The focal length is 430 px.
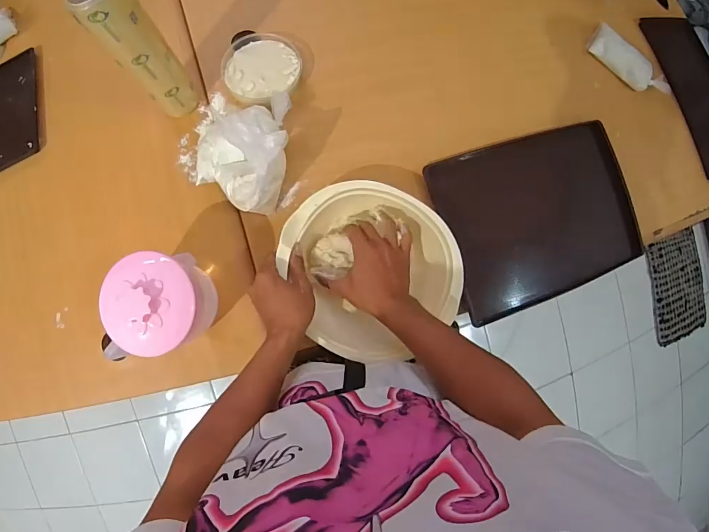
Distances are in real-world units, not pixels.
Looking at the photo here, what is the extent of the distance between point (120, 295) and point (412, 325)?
1.079ft

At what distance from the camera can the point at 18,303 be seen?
560 millimetres

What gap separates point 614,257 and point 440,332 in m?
0.40

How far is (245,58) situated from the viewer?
59.9 cm

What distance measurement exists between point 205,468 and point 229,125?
39.0 cm

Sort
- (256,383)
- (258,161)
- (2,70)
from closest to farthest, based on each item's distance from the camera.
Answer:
(256,383) < (258,161) < (2,70)

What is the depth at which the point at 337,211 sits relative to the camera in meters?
0.61

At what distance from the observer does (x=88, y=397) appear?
551 mm

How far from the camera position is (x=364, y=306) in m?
0.52

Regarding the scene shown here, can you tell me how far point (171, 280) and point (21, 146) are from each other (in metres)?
0.46

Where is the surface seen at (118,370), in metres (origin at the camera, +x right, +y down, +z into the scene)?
(-0.349, 0.159, 0.568)

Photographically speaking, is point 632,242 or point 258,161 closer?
point 258,161

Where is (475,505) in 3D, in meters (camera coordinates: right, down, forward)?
(0.080, 0.139, 0.223)

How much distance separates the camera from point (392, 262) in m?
0.53

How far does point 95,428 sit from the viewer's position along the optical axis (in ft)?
3.99

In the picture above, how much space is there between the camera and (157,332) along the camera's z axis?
1.423 feet

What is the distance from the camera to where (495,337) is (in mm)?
1387

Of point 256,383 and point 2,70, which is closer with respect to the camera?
point 256,383

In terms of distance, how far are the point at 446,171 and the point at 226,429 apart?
1.508ft

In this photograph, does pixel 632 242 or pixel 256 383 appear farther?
pixel 632 242

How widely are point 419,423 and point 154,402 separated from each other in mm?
1211

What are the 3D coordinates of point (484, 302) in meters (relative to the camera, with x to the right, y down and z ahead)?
(0.192, 0.051, 0.616)

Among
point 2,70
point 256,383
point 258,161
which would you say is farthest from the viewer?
point 2,70
